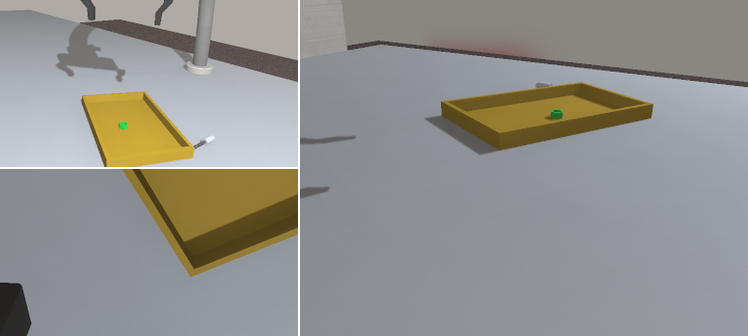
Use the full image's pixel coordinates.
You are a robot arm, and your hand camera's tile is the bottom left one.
Guess how far the spot at x=284, y=313 is from the lens. Measure in inches. It's roughly 16.2 in from the lens.
Depth-wise, how much farther is the spot at x=92, y=291 than the spot at x=180, y=197 (inches)? by 2.5 in
Is the spot at x=295, y=262 less than 7 in away from where the picture was taken? (yes/no) no
Say how far the spot at x=295, y=262 is from the spot at x=180, y=197. Measure in inches. They're about 4.9 in apart.
Tell me the distance from the viewpoint to the spot at x=30, y=287. Measure in inches. 15.6 in, roughly.
